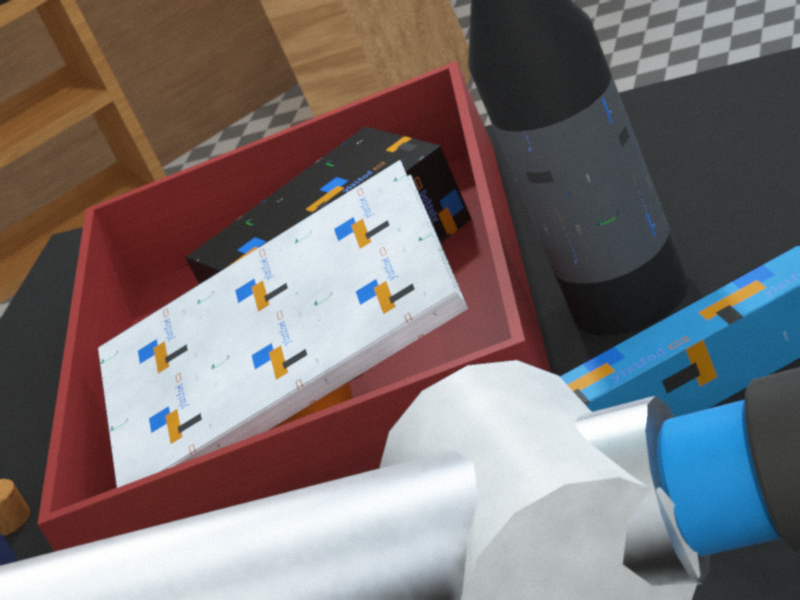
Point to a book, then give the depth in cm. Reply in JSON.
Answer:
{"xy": [278, 328], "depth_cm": 119.2}

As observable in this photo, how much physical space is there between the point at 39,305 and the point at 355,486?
769 mm

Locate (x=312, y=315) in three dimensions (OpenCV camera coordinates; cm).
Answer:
(-5.3, 0.9, 118.3)

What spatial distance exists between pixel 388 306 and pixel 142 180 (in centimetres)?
164.2

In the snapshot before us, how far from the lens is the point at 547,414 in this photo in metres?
0.870

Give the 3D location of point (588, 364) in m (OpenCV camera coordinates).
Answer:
(0.106, 0.036, 1.101)

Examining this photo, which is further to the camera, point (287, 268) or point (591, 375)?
point (287, 268)

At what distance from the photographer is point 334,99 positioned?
11.225ft

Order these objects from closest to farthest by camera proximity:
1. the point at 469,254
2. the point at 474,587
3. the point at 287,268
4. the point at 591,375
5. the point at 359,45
the point at 474,587 < the point at 591,375 < the point at 287,268 < the point at 469,254 < the point at 359,45

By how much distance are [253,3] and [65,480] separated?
2.975m

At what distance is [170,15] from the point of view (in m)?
3.986

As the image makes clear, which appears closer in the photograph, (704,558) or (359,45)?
(704,558)

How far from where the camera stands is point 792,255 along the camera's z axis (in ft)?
3.647

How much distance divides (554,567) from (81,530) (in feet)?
1.293

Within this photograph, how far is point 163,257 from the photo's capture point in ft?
4.888

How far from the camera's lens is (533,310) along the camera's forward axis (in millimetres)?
1241

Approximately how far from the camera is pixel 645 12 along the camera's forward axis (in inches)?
149.32

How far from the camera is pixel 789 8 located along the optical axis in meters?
3.570
